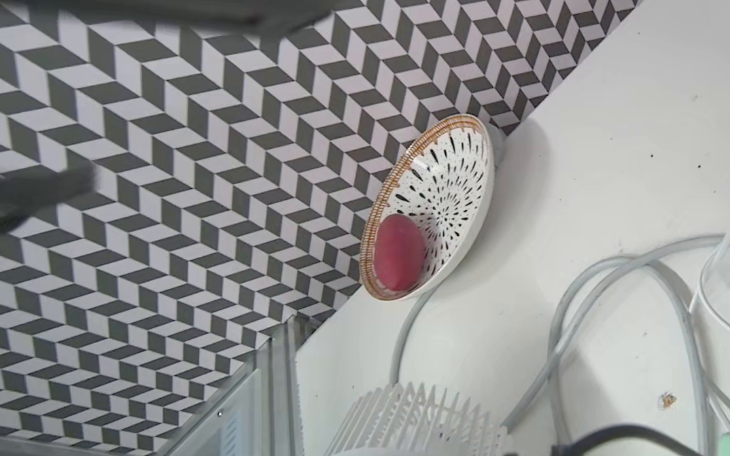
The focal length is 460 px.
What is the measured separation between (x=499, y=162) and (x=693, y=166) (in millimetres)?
195

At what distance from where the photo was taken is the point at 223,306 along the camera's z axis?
1.909ft

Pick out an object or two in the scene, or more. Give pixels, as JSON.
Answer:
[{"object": "thin black cable", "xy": [631, 433]}]

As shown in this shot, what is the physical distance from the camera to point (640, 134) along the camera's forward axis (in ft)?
1.148

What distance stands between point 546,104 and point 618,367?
27.3 centimetres

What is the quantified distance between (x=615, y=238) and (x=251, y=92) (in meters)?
0.350

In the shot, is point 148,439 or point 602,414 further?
point 148,439

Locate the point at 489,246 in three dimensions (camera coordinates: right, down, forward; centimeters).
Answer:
(12.0, 1.7, 41.9)

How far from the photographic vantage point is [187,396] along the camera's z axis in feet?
2.106

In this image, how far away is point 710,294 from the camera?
25.8cm

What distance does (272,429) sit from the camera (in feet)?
1.742

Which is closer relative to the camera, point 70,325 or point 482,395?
point 482,395

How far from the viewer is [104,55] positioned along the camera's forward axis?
0.426 meters

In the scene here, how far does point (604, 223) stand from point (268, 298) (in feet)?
1.304

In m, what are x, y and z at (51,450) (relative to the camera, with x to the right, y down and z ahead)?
(-0.333, 0.228, 0.633)

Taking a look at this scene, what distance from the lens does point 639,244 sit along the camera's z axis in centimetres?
31.0

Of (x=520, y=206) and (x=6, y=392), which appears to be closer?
(x=520, y=206)

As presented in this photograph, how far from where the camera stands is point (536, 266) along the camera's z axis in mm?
370
